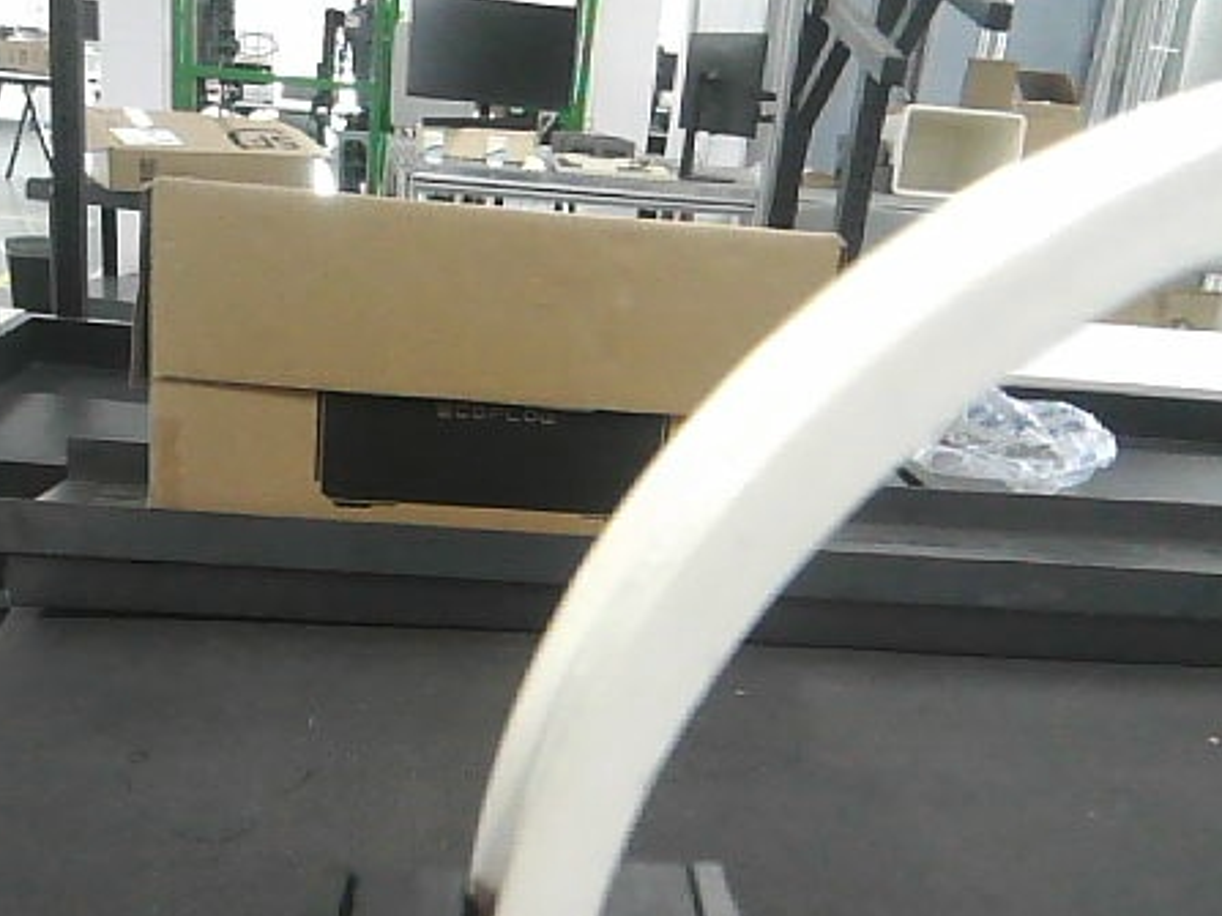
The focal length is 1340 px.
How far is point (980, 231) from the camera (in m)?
0.082
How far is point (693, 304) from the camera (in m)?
0.902
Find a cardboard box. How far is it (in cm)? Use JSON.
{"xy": [449, 365], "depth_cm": 89.9}
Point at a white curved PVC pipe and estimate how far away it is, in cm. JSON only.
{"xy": [1086, 222], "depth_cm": 8.0}
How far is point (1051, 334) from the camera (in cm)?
8.3
